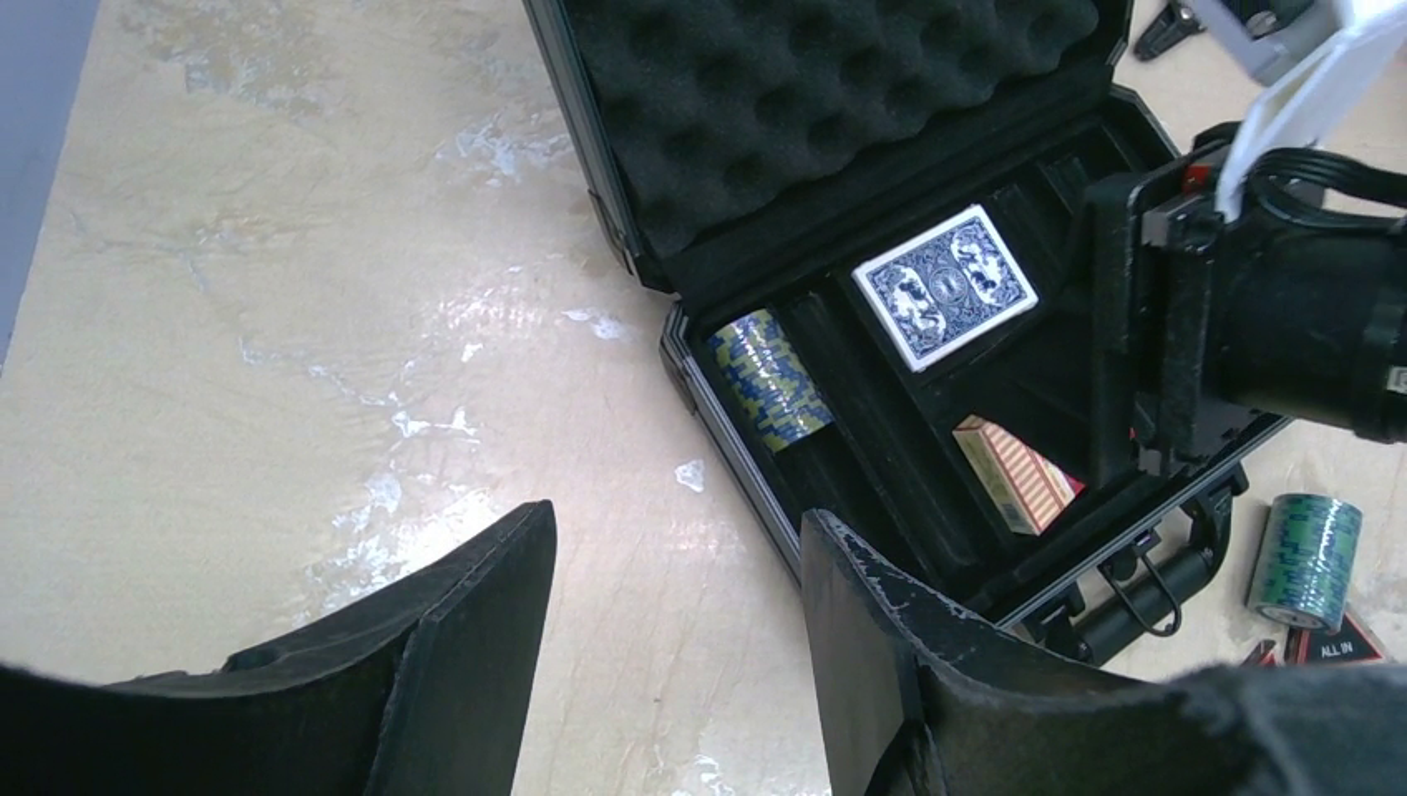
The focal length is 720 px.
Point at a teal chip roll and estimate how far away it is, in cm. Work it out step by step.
Pixel: (764, 372)
Endpoints: (735, 322), (803, 438)
Apparent size = √((803 − 735)² + (438 − 322)²) = 134 px
True size ≈ 6.6 cm
Distance = focal length × true size / apparent size = 720 × 6.6 / 134 = 35.5 cm
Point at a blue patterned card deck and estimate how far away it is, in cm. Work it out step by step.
Pixel: (944, 286)
Endpoints: (917, 237), (973, 336)
Apparent size = √((973 − 917)² + (336 − 237)²) = 114 px
True size ≈ 6.4 cm
Distance = focal length × true size / apparent size = 720 × 6.4 / 114 = 40.4 cm
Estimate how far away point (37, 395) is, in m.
0.34
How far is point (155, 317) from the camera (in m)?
0.36
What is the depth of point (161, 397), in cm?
35.1
